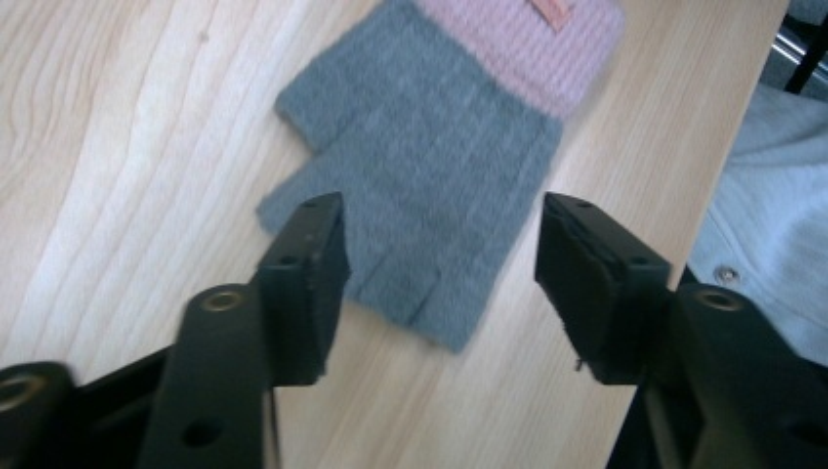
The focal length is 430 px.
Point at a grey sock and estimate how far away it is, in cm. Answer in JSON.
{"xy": [438, 151], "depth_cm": 18.2}
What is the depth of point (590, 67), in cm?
19.8
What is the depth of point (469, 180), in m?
0.18
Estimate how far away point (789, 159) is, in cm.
21.9
